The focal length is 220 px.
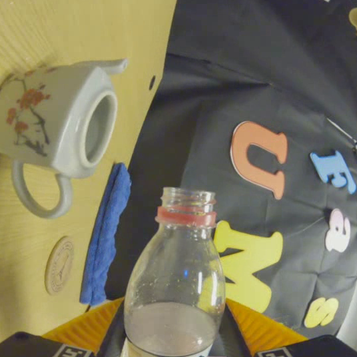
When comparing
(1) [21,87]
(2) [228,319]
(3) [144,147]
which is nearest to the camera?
(1) [21,87]

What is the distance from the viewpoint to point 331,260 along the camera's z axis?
849 mm

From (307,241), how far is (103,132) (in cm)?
101.5

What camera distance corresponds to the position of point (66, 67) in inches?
3.10

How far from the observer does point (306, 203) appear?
893 millimetres

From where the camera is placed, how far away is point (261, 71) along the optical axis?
3.085 feet

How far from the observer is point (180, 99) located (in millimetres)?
862

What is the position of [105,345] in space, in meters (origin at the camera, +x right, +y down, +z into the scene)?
(-0.033, 0.083, 0.063)

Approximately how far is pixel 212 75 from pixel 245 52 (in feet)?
0.733

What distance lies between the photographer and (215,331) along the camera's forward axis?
0.091 metres

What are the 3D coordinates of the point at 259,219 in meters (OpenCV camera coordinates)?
(0.313, 0.173, 0.774)

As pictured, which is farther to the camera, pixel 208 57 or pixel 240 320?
pixel 208 57

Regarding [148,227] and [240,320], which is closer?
[240,320]

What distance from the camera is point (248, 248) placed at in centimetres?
71.5

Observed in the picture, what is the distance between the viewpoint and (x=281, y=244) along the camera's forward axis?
767 millimetres

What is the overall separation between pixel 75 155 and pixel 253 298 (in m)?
0.838

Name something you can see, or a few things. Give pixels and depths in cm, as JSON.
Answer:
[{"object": "towel", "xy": [105, 233], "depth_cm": 39.0}, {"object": "open teapot", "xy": [52, 121], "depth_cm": 7.4}]

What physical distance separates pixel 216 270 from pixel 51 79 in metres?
0.141
